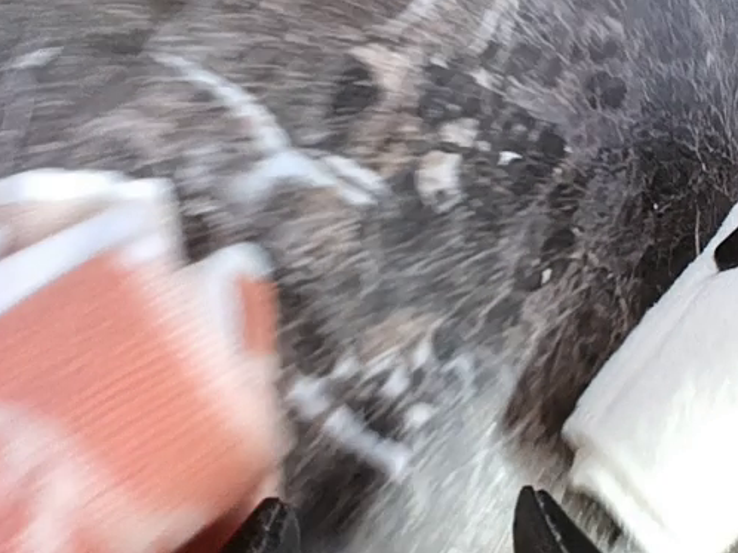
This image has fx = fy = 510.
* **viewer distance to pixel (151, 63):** 12.2 centimetres
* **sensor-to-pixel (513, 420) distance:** 13.4 centimetres
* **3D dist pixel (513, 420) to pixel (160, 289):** 10.1 centimetres
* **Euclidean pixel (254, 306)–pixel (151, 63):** 7.4 centimetres
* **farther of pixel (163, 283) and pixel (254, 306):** pixel (254, 306)
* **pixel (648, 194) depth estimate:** 14.9 centimetres
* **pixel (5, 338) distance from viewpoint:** 7.0 centimetres
